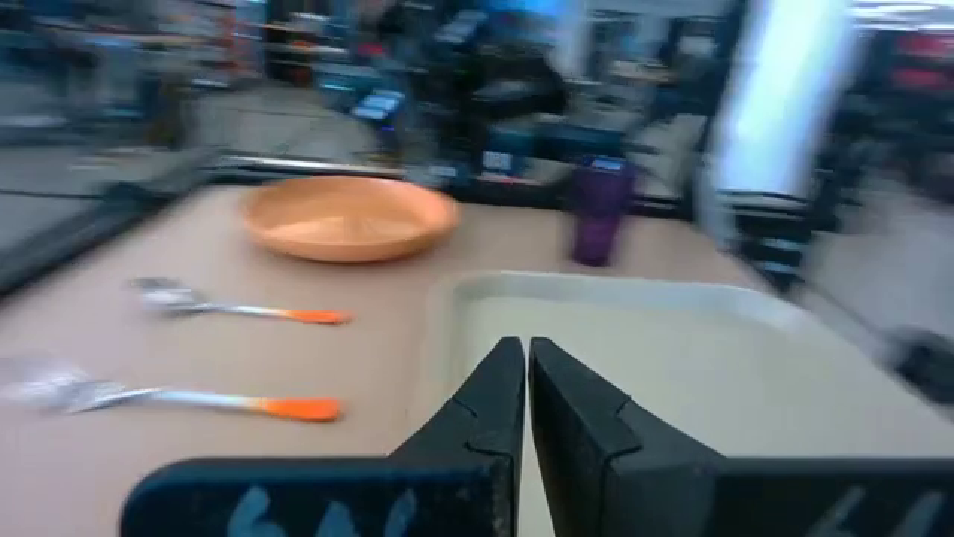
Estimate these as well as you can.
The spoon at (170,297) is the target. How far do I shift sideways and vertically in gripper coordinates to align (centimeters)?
left: 27.5 and down: 10.3
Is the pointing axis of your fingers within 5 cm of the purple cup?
No.
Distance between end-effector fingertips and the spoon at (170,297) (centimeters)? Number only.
40.4
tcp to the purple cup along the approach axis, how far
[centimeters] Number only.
42.3
